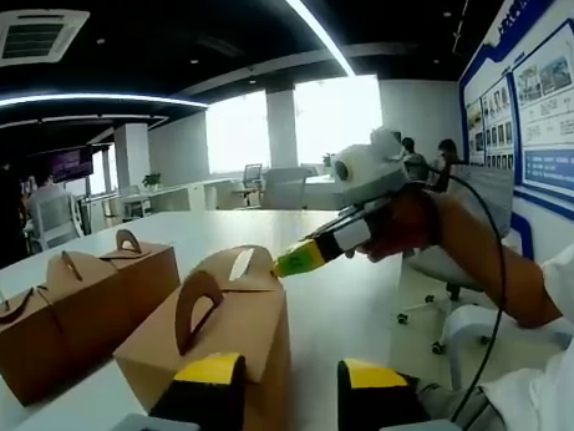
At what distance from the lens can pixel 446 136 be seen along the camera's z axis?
3604mm

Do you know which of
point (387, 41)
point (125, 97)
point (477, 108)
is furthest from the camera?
point (125, 97)

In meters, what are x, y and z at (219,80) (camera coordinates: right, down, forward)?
(-1.176, -2.426, 4.131)

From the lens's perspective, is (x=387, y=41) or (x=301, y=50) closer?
(x=387, y=41)

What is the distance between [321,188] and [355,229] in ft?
6.974

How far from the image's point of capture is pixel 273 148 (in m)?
4.795

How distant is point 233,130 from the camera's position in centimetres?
507.0

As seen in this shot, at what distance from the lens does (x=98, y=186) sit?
5039 mm

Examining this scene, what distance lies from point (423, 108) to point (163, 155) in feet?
18.191

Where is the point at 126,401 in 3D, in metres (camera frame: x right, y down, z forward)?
(-0.143, 0.160, 0.155)

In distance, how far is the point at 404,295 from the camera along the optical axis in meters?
1.697

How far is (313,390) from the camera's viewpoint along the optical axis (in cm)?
18.2

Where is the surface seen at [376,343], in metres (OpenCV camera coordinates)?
(0.094, 0.130, 0.237)

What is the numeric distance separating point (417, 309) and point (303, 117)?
3.837 meters

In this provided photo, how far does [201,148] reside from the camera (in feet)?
17.404

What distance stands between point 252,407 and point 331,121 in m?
4.581

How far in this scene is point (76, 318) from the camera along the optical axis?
0.194 metres

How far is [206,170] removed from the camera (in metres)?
5.360

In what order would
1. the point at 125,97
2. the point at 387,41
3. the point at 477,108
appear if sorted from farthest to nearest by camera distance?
the point at 125,97
the point at 387,41
the point at 477,108

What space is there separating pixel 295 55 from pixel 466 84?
8.765 feet

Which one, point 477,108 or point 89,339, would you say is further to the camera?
point 477,108

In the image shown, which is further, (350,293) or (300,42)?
(300,42)

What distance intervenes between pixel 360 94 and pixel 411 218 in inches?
174.32
